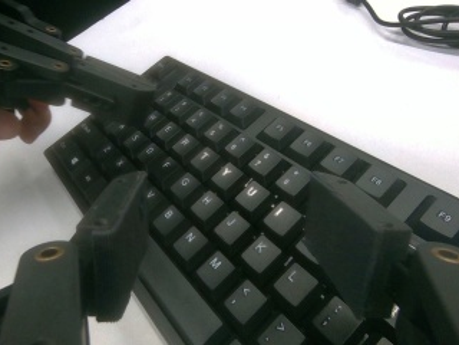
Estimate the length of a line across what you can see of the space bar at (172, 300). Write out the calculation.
True span: about 1.6 cm
Edges: (162, 309), (191, 285)
Span in pixels = sqrt((191 - 162)^2 + (309 - 285)^2) = 38 px
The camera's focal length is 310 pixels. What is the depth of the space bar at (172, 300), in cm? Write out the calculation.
Depth = focal length * true span / span in pixels = 310 * 1.6 / 38 = 13.1 cm
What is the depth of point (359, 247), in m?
0.071
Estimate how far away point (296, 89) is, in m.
0.223
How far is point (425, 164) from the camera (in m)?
0.162
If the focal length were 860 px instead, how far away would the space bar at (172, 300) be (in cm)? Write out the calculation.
Depth = focal length * true span / span in pixels = 860 * 1.6 / 38 = 36.2 cm
